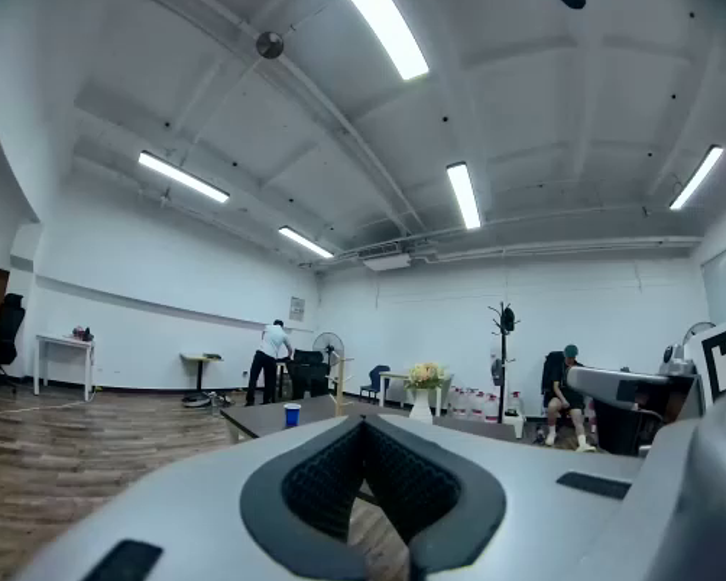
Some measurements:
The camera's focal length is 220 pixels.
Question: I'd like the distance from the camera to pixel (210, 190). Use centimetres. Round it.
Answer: 220 cm

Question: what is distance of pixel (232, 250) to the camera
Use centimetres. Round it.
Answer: 381 cm

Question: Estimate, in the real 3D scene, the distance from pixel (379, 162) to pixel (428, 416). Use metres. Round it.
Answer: 2.78 m

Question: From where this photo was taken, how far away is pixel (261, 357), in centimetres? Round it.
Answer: 303 cm

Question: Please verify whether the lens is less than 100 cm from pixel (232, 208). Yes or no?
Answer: No

